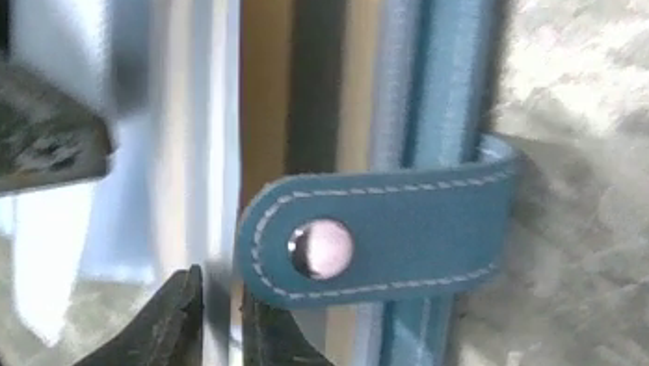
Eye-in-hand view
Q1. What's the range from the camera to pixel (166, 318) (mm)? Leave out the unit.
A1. 115

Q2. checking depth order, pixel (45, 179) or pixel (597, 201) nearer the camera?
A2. pixel (597, 201)

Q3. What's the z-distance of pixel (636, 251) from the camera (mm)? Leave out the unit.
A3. 132

